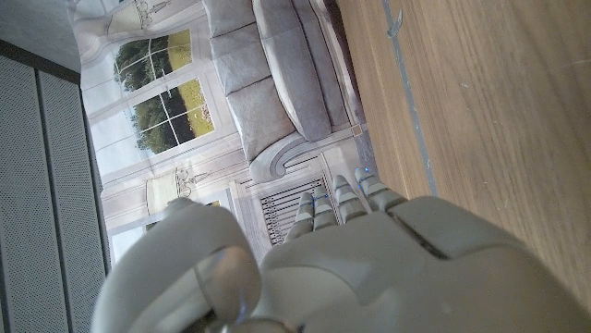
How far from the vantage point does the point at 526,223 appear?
15.7 cm

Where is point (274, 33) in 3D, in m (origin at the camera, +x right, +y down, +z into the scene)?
(-0.047, -0.365, 0.590)

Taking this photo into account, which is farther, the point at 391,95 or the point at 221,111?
the point at 221,111

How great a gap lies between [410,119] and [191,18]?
73.6 centimetres

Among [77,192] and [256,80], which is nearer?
[256,80]

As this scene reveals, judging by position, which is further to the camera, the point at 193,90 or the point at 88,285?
the point at 88,285

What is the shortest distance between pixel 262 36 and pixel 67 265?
141.2 cm

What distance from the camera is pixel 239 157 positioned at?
60.4 centimetres

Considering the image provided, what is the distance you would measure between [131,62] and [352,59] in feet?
2.206

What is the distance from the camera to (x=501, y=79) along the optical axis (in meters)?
0.152

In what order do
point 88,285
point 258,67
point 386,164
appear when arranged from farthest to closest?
point 88,285 → point 258,67 → point 386,164

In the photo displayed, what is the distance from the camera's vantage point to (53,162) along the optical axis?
108.0cm

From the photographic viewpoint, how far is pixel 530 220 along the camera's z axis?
0.504 feet

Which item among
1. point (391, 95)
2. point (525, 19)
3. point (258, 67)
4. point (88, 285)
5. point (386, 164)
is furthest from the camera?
point (88, 285)

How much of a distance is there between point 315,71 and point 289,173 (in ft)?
0.893

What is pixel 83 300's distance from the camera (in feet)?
3.583

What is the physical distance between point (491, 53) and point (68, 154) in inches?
67.36

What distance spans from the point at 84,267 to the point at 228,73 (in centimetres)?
131.1

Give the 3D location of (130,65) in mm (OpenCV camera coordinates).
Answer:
(-501, -307, 642)

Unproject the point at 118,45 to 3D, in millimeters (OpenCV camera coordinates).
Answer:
(-553, -372, 659)

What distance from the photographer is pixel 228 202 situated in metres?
0.589

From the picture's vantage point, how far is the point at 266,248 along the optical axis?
1.817 ft

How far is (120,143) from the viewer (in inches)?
25.41
